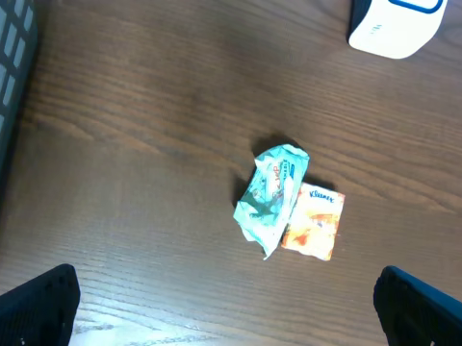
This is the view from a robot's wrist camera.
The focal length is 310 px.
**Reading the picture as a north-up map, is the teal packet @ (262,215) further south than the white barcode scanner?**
Yes

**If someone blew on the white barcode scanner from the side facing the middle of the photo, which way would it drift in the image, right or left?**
Right

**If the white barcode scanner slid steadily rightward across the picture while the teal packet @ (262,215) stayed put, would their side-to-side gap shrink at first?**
No

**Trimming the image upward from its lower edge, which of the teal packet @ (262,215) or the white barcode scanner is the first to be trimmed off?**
The teal packet

